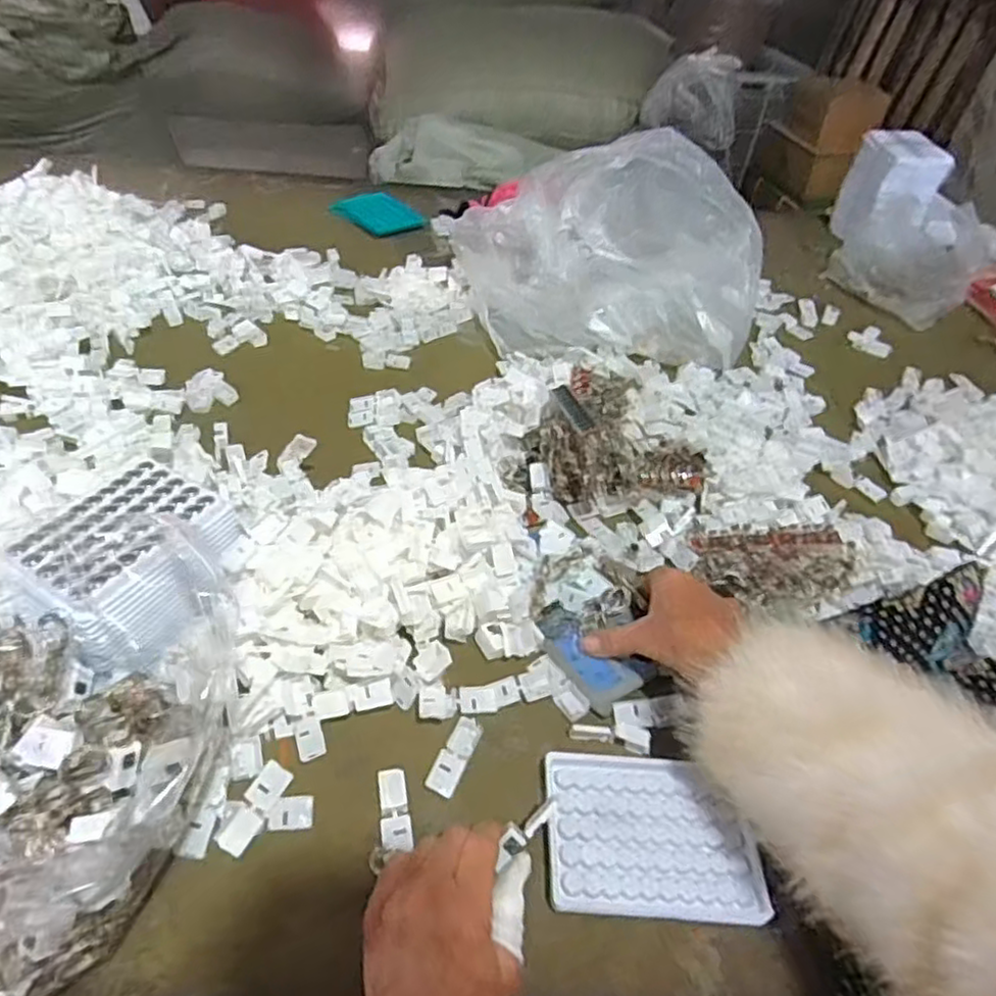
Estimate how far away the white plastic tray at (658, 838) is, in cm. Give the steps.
Edge pixels: (546, 838), (760, 854)
Actual size: about 13.7 cm
Size in pixels = sqrt((760 - 546)^2 + (854 - 838)^2) = 215 px
Focal length: about 690 px
Depth = focal length * actual size / size in pixels = 690 * 13.7 / 215 = 44.0 cm
